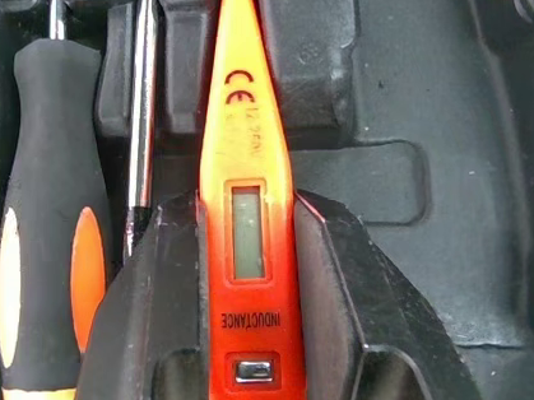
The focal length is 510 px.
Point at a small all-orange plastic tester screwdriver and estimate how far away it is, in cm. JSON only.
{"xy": [258, 386], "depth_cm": 8.1}
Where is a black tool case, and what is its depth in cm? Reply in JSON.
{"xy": [439, 23], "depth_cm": 11.6}
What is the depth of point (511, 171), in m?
0.108
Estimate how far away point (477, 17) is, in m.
0.114
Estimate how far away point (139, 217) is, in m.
0.107
